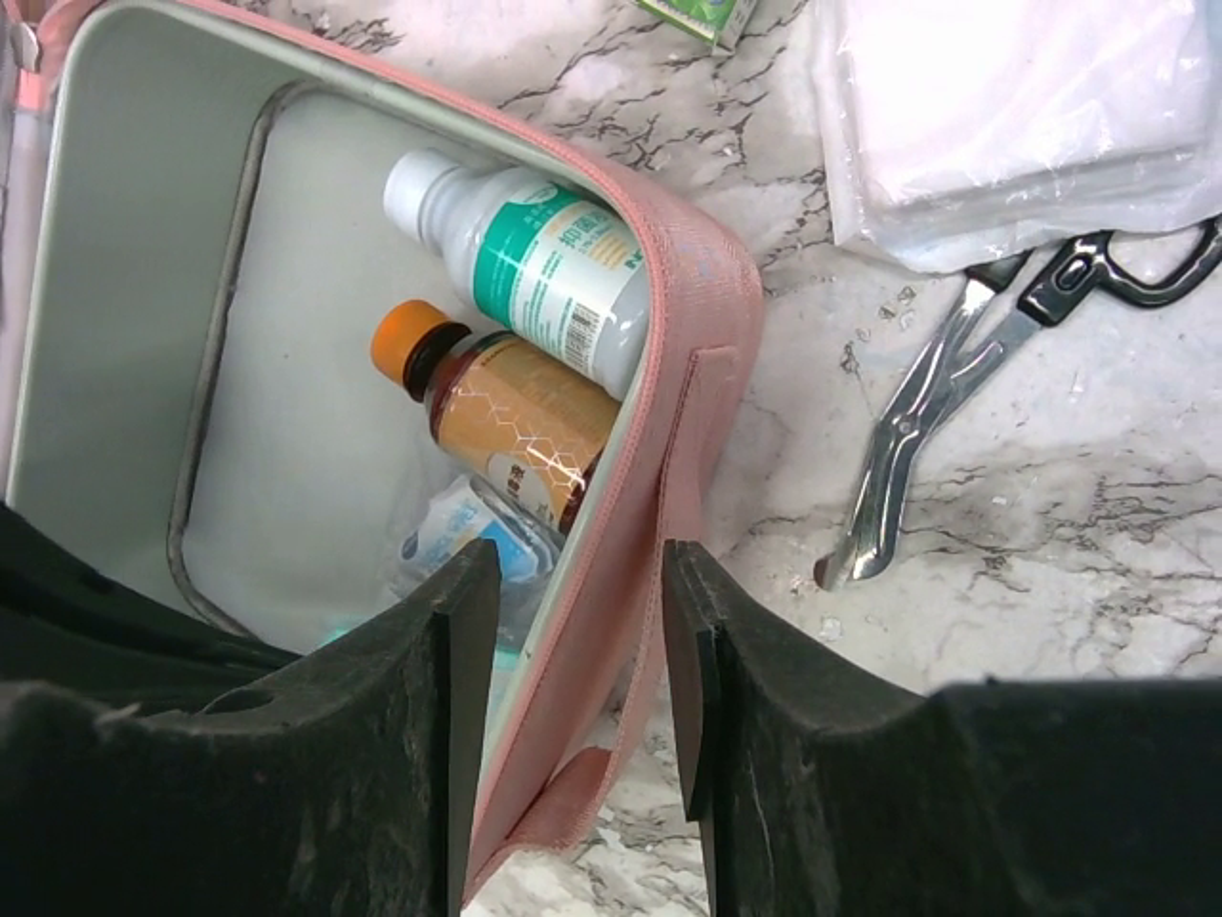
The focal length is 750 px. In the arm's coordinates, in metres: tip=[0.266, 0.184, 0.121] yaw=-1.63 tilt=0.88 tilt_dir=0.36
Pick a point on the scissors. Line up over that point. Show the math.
Scissors: pixel (948, 373)
Spot straight below the gripper: (649, 523)
Gap right in the image ≈ 0.064 m
Gap up in the image ≈ 0.037 m
Image right, in the arm's axes = (cos(yaw), sin(yaw)) = (cos(-1.63), sin(-1.63)) = (-0.059, -0.998)
Image up, in the arm's axes = (-sin(yaw), cos(yaw)) = (0.998, -0.059)
Move = gap right × image right + gap up × image up = 0.064 × (-0.059, -0.998) + 0.037 × (0.998, -0.059) = (0.033, -0.066) m
New position = tip + move = (0.266, 0.184) + (0.033, -0.066) = (0.299, 0.118) m
Length of the move = √(0.033² + (-0.066)²) = 0.074 m
Lined up before moving (within 0.02 m)? 0.074 ≥ 0.02, so no
